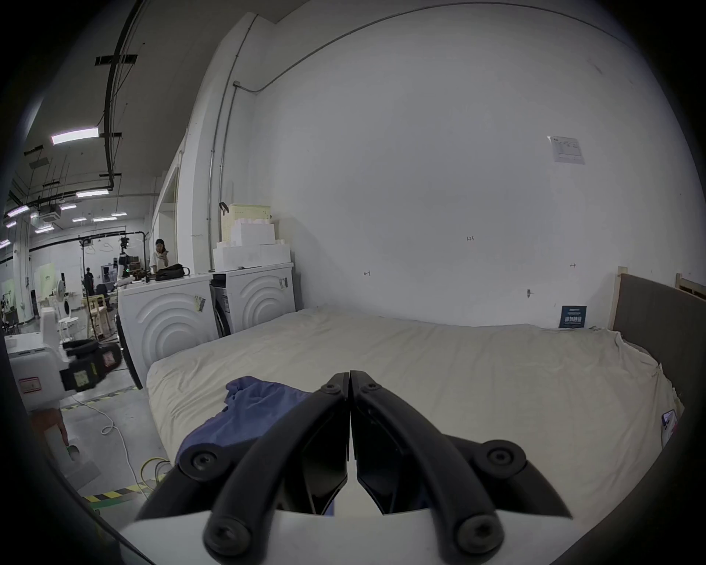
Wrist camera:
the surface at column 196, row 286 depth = 94.6 centimetres
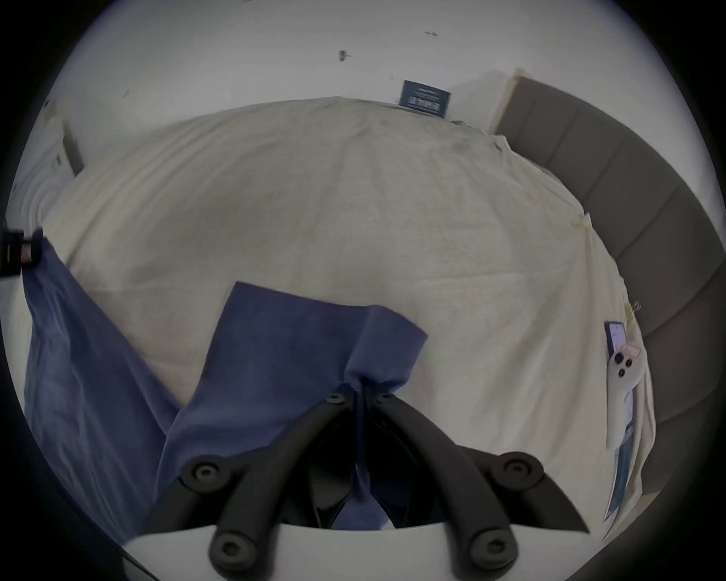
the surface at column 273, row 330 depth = 11.4 centimetres
